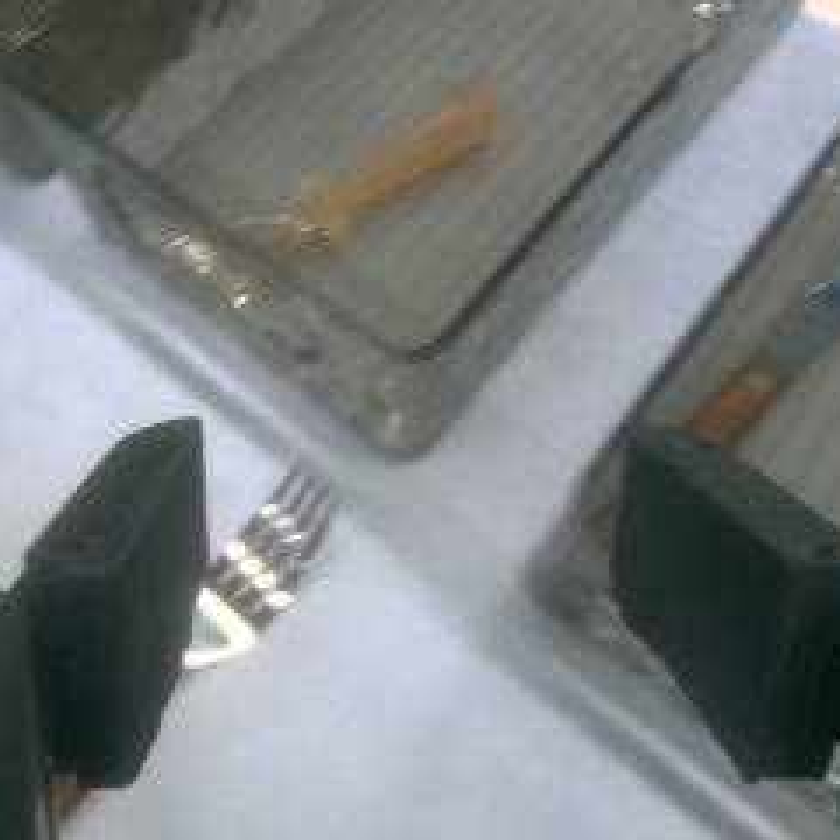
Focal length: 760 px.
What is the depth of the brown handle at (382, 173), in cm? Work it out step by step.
Physical size: about 8.4 cm
Edge pixels: (308, 223), (500, 95)
Size in pixels = sqrt((500 - 308)^2 + (223 - 95)^2) = 231 px
Depth = focal length * physical size / size in pixels = 760 * 8.4 / 231 = 27.6 cm
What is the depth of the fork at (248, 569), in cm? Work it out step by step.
Physical size: about 2.6 cm
Edge pixels: (224, 548), (288, 603)
Size in pixels = sqrt((288 - 224)^2 + (603 - 548)^2) = 84 px
Depth = focal length * physical size / size in pixels = 760 * 2.6 / 84 = 23.5 cm
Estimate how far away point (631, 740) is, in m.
0.208
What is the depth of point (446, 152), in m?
0.269
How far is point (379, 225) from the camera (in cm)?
27.2
